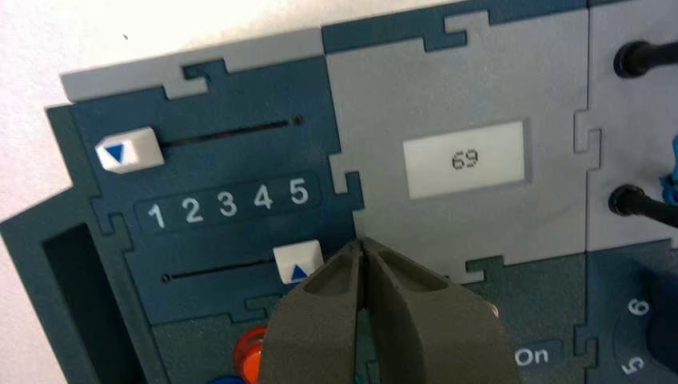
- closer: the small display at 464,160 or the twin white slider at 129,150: twin white slider
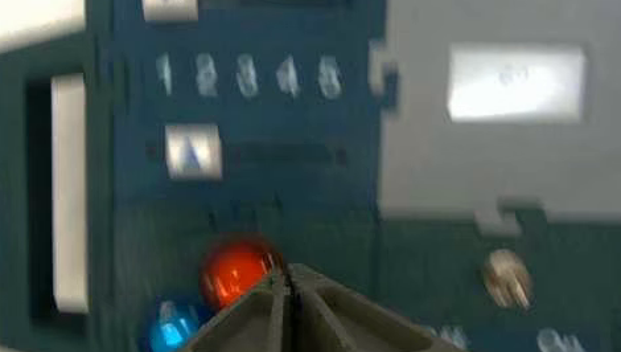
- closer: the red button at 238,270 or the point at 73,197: red button at 238,270
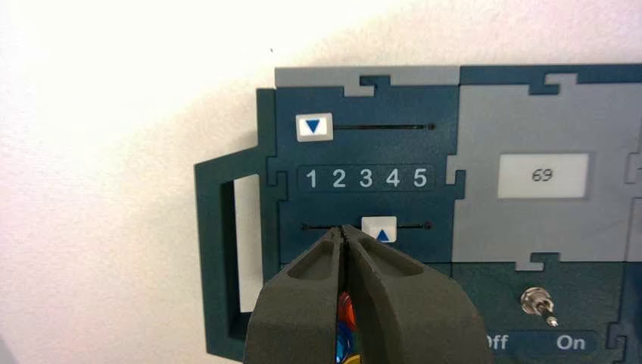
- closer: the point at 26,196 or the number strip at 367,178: number strip at 367,178
